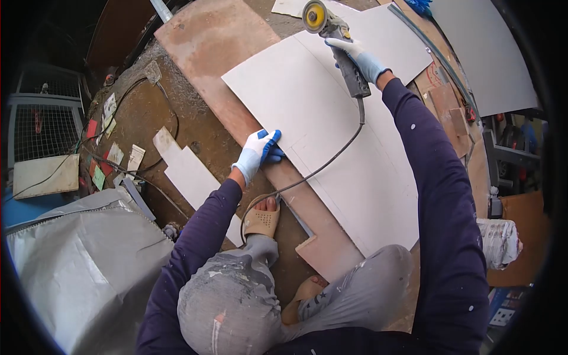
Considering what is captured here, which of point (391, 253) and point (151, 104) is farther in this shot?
point (151, 104)

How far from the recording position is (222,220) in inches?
13.37

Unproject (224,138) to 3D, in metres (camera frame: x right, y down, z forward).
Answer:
(-0.184, -0.120, 0.603)

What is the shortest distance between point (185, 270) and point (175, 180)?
464 millimetres

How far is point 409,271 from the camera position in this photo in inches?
11.83

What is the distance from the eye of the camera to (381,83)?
0.29m

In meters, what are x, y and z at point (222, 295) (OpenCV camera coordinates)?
(-0.058, 0.128, 0.152)

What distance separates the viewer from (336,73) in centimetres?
49.3

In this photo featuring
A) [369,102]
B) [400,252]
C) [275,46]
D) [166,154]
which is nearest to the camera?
[400,252]

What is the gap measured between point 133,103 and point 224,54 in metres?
0.48

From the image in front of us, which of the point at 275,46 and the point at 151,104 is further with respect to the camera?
the point at 151,104

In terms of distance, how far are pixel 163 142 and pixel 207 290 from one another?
60.9 cm

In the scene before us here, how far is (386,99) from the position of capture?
0.30m

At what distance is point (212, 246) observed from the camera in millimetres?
310

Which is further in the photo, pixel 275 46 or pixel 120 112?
pixel 120 112

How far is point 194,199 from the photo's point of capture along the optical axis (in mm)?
615

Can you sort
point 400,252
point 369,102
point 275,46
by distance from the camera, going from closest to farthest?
point 400,252 < point 275,46 < point 369,102

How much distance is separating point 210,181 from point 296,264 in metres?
0.46

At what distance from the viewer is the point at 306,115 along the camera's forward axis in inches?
19.28

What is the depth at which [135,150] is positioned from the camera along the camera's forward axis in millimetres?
594

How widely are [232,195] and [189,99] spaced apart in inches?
17.59

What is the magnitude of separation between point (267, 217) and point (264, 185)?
0.11 metres

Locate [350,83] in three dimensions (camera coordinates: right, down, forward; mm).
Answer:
(168, -207, 359)
